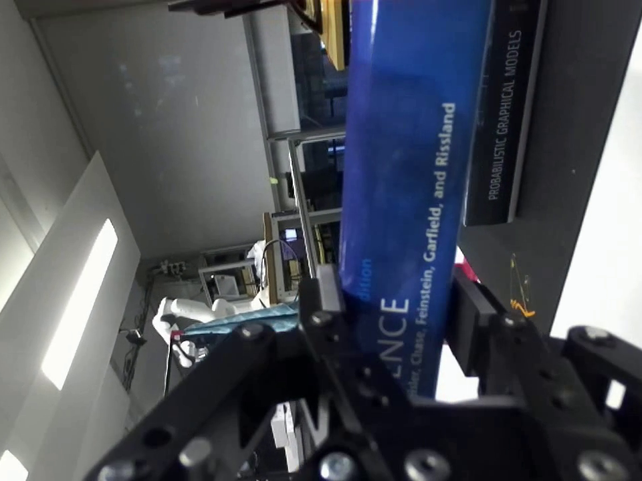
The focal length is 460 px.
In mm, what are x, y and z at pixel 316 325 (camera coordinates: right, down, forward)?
(-1, 23, 121)

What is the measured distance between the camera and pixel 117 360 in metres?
3.872

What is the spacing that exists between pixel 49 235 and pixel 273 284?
1432 mm

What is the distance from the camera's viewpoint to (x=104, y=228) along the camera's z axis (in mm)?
3521

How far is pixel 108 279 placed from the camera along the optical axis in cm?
348.3

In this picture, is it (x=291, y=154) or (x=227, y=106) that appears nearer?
(x=291, y=154)

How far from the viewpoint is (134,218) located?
470.7 centimetres

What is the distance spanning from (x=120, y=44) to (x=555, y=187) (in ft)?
14.124

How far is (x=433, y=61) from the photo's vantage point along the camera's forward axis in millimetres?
120

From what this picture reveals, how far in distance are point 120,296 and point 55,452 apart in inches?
55.74

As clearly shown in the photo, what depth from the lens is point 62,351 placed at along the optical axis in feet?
8.722

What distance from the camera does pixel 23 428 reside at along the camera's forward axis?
2.201 meters

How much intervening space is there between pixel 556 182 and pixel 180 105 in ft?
14.029

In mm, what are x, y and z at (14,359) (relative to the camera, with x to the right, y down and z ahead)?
(-1535, 595, 2224)

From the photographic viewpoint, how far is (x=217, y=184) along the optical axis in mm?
4630

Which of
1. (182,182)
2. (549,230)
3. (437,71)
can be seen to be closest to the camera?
(437,71)

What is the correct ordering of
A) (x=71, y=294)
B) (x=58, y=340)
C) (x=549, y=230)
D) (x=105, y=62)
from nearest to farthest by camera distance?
(x=549, y=230), (x=58, y=340), (x=71, y=294), (x=105, y=62)

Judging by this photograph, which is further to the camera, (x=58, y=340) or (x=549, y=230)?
(x=58, y=340)

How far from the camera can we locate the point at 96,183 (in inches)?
139.63

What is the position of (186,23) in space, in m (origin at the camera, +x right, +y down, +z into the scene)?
(-1.151, -1.853, 3.852)

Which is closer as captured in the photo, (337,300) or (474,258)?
(337,300)

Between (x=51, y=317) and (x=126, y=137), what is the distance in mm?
2231

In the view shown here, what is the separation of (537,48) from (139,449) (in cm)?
39.6
